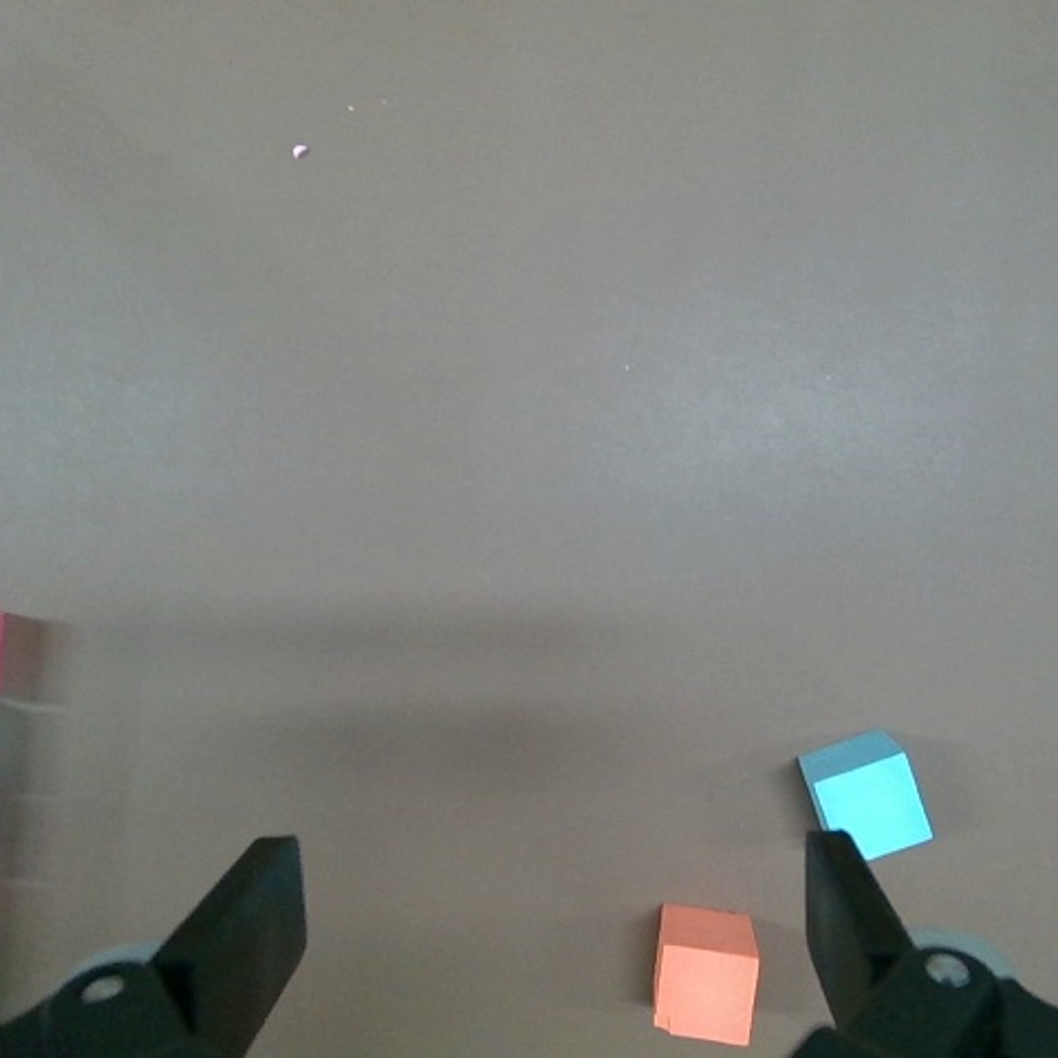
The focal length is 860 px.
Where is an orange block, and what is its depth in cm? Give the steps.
Location: (708, 957)
Opposite edges: (654, 968), (757, 981)
Apparent size = √((757 - 654)² + (981 - 968)²) = 104 px
True size ≈ 6.6 cm
Depth = focal length · true size / apparent size = 860 · 6.6 / 104 = 54.6 cm
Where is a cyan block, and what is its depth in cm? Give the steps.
Location: (860, 781)
Opposite edges: (846, 739), (886, 854)
Apparent size = √((886 - 846)² + (854 - 739)²) = 122 px
True size ≈ 7.6 cm
Depth = focal length · true size / apparent size = 860 · 7.6 / 122 = 53.6 cm
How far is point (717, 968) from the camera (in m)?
0.547
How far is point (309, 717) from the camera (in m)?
0.602
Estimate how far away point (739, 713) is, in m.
0.592
